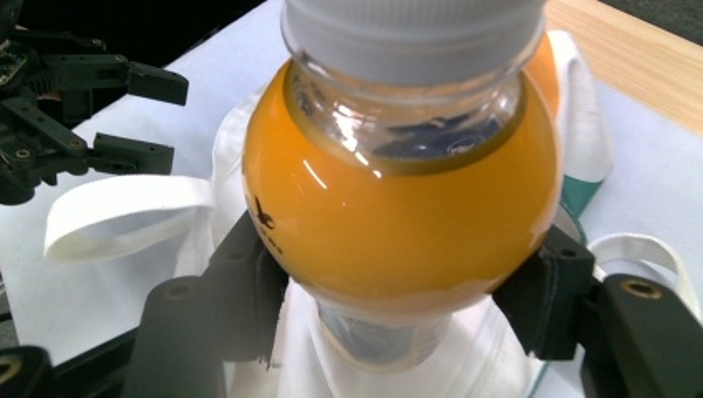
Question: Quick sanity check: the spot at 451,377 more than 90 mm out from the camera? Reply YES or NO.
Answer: YES

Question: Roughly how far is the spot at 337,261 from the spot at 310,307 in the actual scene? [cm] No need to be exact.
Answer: 15

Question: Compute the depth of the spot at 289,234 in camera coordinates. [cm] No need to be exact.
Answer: 6

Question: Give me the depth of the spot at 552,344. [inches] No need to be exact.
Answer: 3

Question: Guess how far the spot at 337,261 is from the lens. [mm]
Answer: 61

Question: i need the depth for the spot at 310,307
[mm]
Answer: 202

